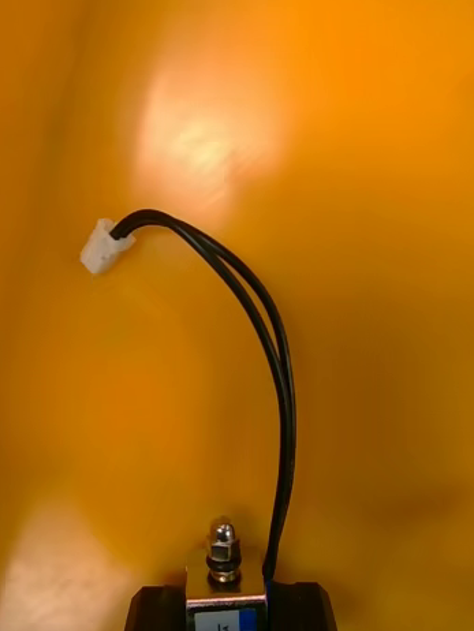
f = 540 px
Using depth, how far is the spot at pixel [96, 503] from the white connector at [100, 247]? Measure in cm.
Around 4.8 cm.
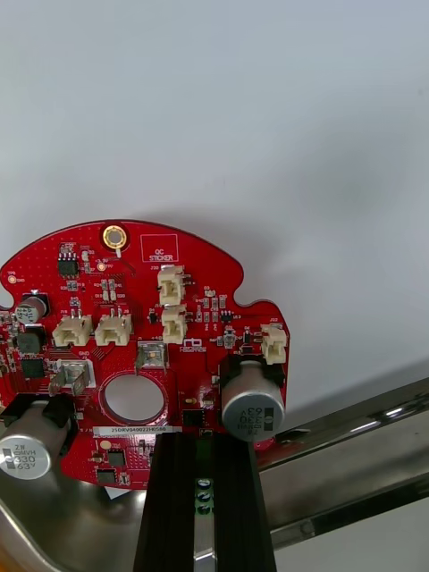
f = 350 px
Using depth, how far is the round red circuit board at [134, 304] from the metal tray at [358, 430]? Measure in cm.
Around 11.3 cm.
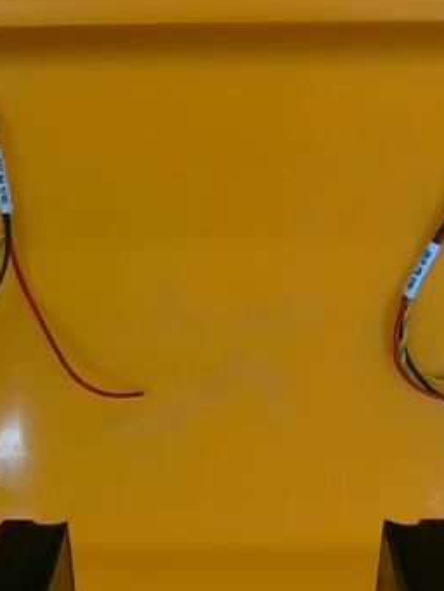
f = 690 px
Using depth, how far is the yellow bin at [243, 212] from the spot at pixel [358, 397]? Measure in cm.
Around 9.3 cm.
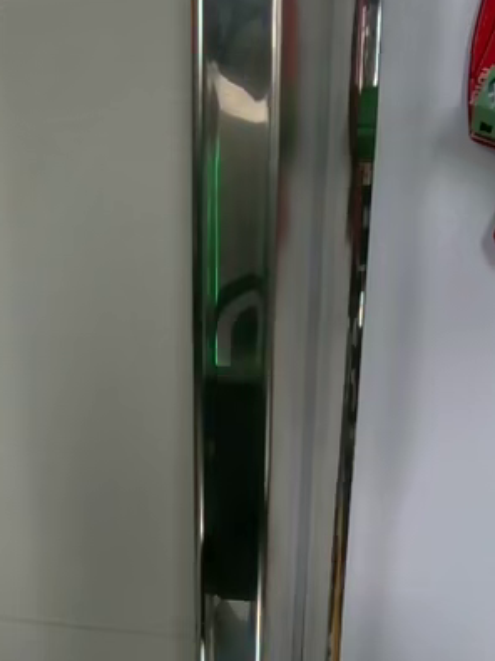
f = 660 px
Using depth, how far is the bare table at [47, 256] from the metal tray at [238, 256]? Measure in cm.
Around 5.6 cm.
